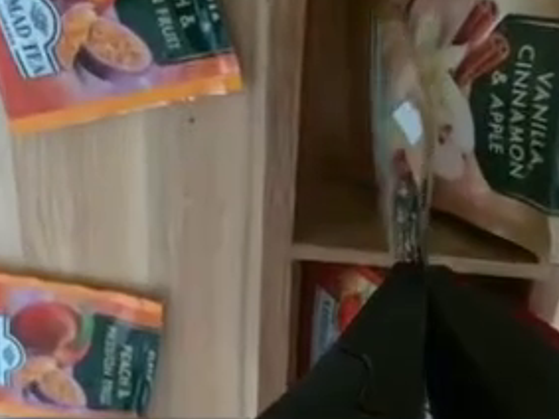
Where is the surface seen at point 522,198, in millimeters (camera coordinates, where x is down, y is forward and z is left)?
(-2, 145, -57)

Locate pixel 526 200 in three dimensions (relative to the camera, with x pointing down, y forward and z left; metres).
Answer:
(-0.002, 0.144, -0.058)

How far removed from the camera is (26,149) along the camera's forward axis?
0.21 metres

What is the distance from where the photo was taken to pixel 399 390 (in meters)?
0.06

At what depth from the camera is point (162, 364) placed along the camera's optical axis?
24.6cm

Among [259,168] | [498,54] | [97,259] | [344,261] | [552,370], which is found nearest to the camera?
[552,370]

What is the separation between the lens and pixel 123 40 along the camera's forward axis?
19.1 centimetres

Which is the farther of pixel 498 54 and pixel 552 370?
pixel 498 54

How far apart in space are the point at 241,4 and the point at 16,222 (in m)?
0.11

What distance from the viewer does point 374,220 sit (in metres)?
0.18

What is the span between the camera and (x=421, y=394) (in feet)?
0.21

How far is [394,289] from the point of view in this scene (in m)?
0.09

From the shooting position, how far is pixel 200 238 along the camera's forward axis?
0.22 m

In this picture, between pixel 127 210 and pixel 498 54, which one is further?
pixel 127 210

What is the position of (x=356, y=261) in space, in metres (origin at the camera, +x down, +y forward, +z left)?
(0.013, 0.164, -0.020)

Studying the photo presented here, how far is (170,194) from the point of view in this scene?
0.708 ft

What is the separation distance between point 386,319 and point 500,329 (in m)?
0.01

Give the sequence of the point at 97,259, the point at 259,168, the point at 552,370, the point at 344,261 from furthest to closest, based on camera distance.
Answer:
the point at 97,259 → the point at 259,168 → the point at 344,261 → the point at 552,370

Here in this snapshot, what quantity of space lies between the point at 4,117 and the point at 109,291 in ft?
0.22

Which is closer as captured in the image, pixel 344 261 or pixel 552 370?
pixel 552 370

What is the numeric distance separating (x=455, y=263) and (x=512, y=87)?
0.153 feet

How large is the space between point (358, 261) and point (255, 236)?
0.06 meters

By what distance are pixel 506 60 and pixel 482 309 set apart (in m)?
0.07
